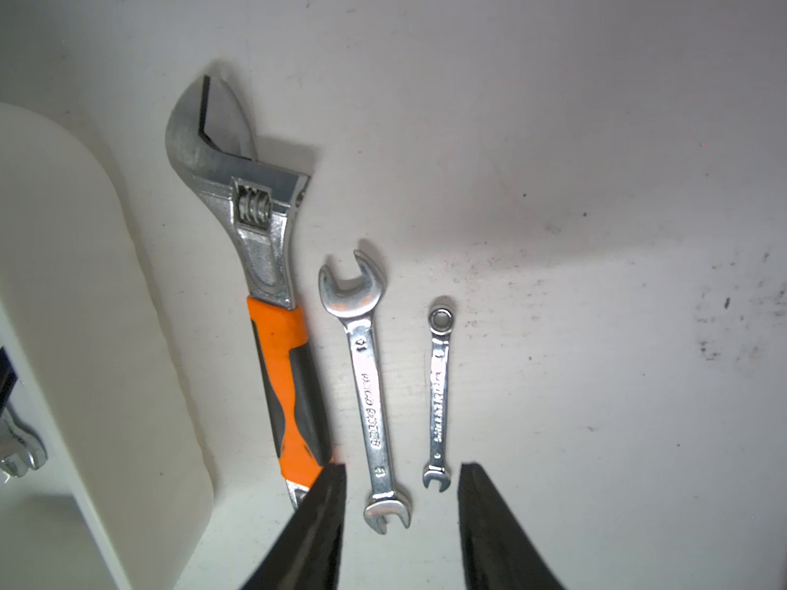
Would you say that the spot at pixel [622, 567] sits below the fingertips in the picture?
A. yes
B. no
A
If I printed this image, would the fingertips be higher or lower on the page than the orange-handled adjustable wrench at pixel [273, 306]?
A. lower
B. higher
A
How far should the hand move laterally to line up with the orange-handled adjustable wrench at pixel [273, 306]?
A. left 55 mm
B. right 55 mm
A
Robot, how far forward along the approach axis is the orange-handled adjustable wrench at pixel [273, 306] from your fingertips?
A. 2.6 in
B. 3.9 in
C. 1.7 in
A
